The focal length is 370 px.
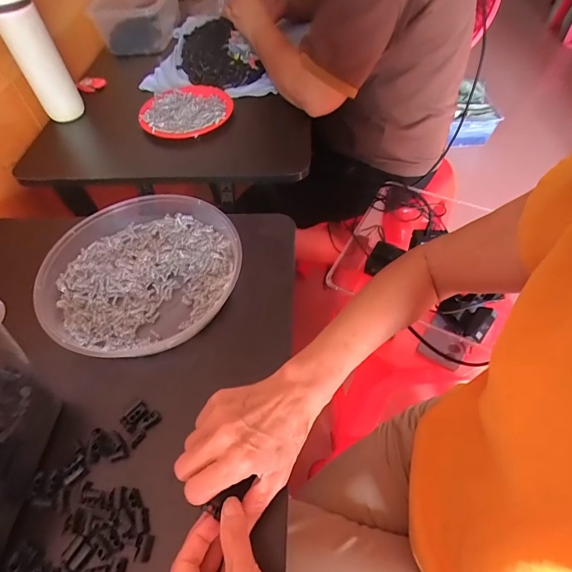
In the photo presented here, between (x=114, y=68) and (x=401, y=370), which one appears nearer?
(x=401, y=370)

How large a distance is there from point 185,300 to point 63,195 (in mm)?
387

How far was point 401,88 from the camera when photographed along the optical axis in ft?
2.377

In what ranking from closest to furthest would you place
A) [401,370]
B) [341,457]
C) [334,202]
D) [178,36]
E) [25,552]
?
[25,552]
[341,457]
[401,370]
[334,202]
[178,36]

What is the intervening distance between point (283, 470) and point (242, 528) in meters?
0.052

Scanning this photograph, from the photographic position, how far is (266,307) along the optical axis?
445 mm

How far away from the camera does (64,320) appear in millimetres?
430

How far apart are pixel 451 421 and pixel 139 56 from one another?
96.5 cm

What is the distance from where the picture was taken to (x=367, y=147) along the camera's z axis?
808mm

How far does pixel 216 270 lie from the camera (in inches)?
17.99

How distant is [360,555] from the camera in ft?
1.331

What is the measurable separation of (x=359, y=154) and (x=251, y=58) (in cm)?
30.5

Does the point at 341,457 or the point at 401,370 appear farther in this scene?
the point at 401,370

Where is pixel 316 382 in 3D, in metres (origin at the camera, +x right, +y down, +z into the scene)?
(0.026, 0.083, 0.324)

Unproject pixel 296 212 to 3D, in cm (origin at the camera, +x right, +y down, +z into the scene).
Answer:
(2.3, -16.6, 84.3)

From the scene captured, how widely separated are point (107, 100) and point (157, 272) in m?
0.544

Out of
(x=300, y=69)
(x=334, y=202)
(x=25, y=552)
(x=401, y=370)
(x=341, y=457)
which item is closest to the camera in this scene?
(x=25, y=552)

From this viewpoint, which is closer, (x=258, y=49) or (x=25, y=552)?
(x=25, y=552)

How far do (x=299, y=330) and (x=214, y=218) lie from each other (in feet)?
3.254

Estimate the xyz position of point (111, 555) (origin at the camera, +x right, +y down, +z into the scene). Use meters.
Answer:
(-0.140, 0.216, 0.300)

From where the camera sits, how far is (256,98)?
707 millimetres

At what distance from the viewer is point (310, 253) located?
1015 mm

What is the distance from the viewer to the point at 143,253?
47.5cm
